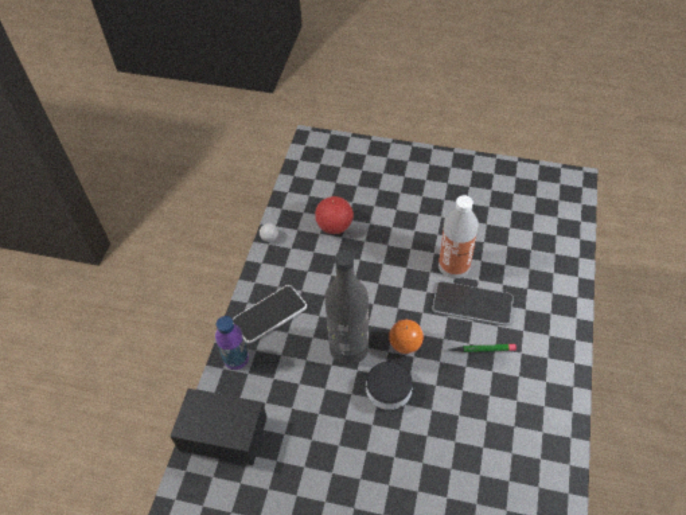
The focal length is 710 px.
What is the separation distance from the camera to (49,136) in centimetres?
211.7

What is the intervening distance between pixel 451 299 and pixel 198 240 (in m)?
1.39

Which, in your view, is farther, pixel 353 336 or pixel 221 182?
pixel 221 182

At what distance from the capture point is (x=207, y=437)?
4.017ft

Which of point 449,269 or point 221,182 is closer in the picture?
point 449,269

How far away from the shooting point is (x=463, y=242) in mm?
1374

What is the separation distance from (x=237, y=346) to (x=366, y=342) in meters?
0.24

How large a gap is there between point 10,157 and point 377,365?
1.41 metres

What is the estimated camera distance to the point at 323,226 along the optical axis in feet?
4.96

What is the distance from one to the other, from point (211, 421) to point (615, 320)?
5.196ft

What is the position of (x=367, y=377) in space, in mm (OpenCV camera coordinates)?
(46, 220, 1318)

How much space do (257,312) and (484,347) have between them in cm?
45.2

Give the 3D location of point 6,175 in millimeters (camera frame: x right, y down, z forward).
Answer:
(-1033, -252, 2213)

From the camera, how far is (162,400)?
88.41 inches

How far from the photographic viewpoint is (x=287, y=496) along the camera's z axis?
1.23 metres

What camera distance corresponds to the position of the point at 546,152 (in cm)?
279.7

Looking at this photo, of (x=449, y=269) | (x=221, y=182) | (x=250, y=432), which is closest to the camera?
(x=250, y=432)

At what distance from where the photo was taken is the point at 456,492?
122.4 centimetres

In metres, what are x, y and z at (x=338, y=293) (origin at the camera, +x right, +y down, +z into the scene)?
(-0.008, 0.061, 1.200)

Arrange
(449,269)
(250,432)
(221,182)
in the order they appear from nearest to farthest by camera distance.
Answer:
1. (250,432)
2. (449,269)
3. (221,182)

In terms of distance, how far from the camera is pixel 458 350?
1371 millimetres

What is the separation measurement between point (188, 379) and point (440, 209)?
1108mm
